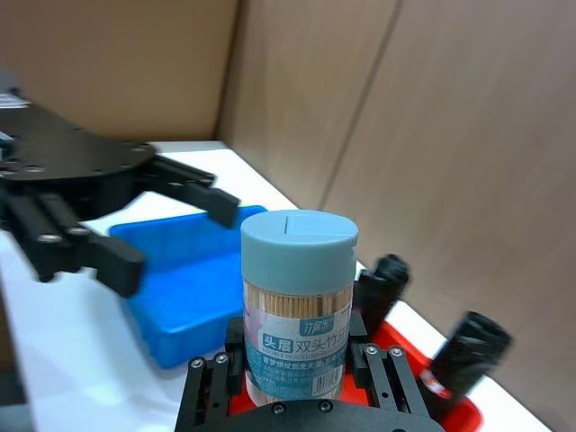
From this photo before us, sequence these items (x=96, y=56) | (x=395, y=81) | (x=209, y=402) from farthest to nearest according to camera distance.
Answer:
(x=96, y=56) → (x=395, y=81) → (x=209, y=402)

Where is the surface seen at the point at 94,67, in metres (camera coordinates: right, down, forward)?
(-0.365, -0.282, 0.667)

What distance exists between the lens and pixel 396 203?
0.572 m

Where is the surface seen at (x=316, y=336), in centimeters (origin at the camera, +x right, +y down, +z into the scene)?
(1.1, 4.3, 12.8)

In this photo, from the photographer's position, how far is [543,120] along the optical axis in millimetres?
411

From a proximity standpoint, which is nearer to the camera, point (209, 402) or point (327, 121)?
point (209, 402)

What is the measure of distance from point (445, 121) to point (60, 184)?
485 millimetres

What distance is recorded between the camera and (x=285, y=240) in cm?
12.0

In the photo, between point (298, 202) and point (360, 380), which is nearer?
point (360, 380)

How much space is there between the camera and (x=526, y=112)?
0.422 meters

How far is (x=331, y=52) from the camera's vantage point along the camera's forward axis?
24.36 inches

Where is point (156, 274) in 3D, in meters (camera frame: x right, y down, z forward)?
(-0.175, 0.079, 0.476)

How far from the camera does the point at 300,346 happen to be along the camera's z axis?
12.9cm

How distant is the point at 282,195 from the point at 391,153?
0.915ft

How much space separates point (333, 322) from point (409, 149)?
468mm

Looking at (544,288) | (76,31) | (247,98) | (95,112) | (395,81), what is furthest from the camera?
(247,98)

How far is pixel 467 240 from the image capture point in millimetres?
497

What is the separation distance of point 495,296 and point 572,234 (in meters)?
0.124

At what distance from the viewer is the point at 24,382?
0.327 meters

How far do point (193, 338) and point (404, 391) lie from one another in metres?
0.277

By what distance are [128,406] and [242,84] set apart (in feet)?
2.242

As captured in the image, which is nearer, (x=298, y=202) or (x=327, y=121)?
(x=327, y=121)

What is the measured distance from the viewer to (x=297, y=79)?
2.260 ft
